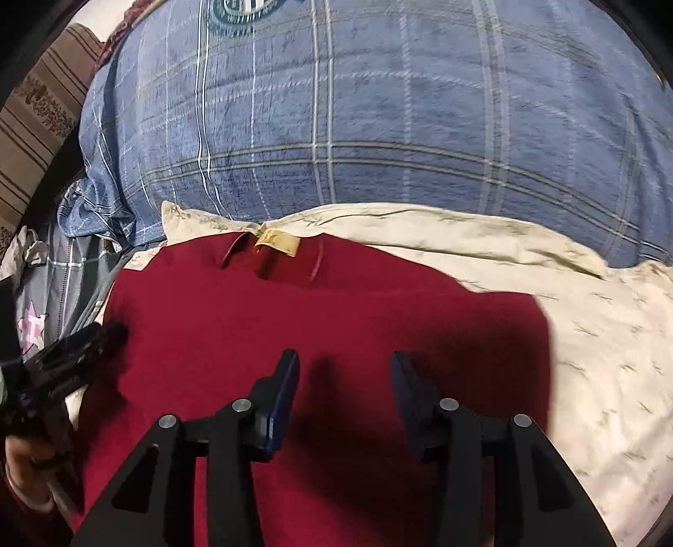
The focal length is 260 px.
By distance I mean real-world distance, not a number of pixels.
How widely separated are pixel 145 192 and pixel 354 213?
1.100ft

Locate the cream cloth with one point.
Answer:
[588, 336]

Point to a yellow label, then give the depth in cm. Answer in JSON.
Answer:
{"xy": [277, 242], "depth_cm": 21.9}

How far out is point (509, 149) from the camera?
0.161 meters

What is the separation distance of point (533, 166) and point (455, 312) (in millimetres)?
158

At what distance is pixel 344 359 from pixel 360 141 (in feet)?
0.595

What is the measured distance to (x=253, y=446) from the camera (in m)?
0.063

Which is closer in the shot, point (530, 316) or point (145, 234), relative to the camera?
point (530, 316)

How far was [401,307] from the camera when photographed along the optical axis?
14.4 centimetres

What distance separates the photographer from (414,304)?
14.3cm

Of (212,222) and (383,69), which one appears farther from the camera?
(212,222)

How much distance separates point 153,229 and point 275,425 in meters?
0.435

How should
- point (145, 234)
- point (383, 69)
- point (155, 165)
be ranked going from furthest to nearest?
1. point (145, 234)
2. point (155, 165)
3. point (383, 69)

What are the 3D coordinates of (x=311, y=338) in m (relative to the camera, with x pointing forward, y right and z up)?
(0.142, -0.016, -0.029)

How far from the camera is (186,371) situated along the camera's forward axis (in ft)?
0.456

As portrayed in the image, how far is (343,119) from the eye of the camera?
0.196 metres

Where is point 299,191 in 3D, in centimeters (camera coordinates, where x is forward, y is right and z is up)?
(24.6, -4.2, 9.7)

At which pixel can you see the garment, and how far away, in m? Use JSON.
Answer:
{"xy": [319, 311], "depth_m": 0.155}

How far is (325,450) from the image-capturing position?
0.103 metres

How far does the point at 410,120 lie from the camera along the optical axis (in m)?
0.180
